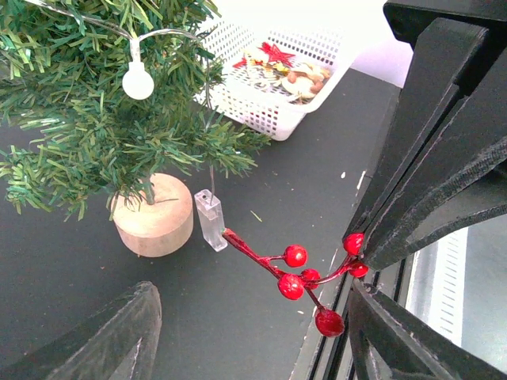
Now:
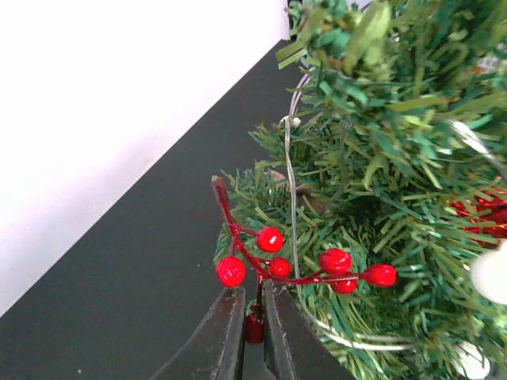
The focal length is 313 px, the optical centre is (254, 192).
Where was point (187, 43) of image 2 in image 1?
out of view
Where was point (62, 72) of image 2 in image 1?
out of view
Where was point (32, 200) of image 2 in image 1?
out of view
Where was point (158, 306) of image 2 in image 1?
out of view
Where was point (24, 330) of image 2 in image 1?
out of view
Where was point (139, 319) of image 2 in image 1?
out of view
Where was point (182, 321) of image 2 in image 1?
out of view
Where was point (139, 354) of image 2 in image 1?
out of view
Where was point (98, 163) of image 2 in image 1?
out of view
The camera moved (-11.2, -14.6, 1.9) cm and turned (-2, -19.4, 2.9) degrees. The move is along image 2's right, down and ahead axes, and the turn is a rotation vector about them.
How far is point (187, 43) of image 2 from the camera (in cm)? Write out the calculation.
Match in image 1: out of view, so can't triangulate
Estimated depth ≈ 60.1 cm
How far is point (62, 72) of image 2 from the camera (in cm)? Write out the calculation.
Match in image 1: out of view, so can't triangulate
Estimated depth ≈ 44.4 cm
